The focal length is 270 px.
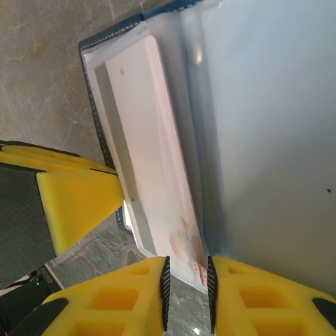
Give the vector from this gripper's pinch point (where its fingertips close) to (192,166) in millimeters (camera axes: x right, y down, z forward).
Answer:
(1, -35, 2)

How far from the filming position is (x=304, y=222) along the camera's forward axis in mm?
74

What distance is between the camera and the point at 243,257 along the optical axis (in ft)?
0.318

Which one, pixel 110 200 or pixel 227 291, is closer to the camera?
pixel 227 291

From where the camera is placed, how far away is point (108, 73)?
112mm

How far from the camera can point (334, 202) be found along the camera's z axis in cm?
6.6

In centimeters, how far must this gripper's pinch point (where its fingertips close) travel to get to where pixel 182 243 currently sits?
1.3

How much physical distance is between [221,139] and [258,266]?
0.046 metres

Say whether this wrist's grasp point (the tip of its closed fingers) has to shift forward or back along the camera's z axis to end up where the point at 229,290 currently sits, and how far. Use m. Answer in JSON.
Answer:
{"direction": "back", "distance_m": 0.026}

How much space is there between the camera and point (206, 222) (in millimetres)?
106

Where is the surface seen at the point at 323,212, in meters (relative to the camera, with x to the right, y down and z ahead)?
(0.041, 0.012, 0.069)

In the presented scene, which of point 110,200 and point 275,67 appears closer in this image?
point 275,67

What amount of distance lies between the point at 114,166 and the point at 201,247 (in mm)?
72

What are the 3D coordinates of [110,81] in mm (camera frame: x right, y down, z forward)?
(-23, -35, 112)

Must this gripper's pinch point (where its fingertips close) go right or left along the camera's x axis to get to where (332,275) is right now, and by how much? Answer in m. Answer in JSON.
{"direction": "right", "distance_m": 0.038}

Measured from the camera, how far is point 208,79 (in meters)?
0.087

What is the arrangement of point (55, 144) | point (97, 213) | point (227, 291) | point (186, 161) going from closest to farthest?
point (227, 291)
point (186, 161)
point (97, 213)
point (55, 144)

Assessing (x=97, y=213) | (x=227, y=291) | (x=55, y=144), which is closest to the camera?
(x=227, y=291)

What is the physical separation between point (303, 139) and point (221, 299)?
4.7 centimetres

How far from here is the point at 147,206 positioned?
0.119m

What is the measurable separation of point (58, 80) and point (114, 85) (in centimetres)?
9.7

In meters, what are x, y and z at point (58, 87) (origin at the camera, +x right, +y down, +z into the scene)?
(-0.075, -0.055, 0.192)

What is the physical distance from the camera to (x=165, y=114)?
3.51 inches

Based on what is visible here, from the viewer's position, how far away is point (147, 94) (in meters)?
0.094

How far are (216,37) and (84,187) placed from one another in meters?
0.080

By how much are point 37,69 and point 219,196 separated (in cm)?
18.7

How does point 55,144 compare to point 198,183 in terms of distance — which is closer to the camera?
point 198,183
